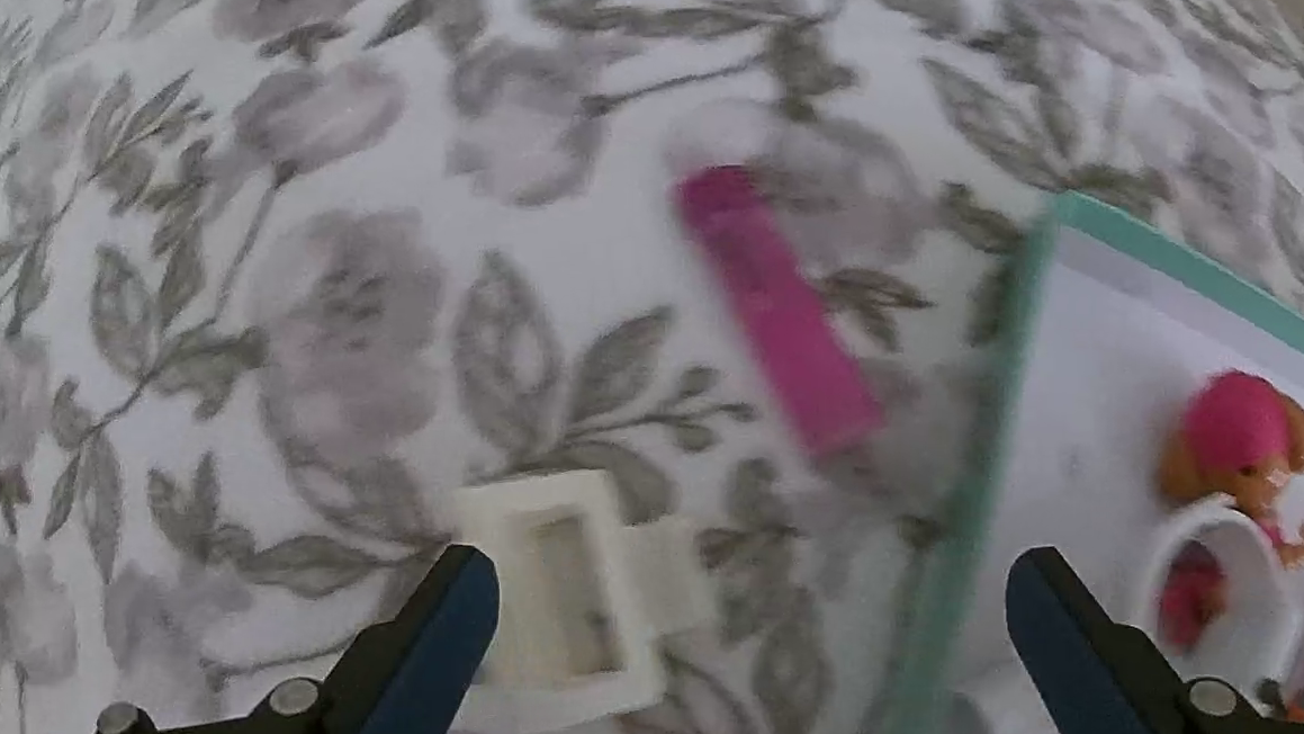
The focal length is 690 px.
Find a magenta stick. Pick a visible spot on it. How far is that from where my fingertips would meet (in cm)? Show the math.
Where the fingertips would meet: at (746, 548), depth ≈ 13.1 cm
Magenta stick: at (779, 314), depth ≈ 17.1 cm
Forward = object depth - fingertip depth = 17.1 - 13.1 = 4.0 cm
Right of the fingertips ≈ 0.8 cm
Down from the fingertips ≈ -4.8 cm
Distance = √(forward² + right² + down²) = √(4.0² + 0.8² + (-4.8)²) = 6.3 cm
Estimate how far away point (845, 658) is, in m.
0.156
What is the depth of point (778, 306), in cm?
17.2
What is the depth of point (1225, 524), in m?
0.134
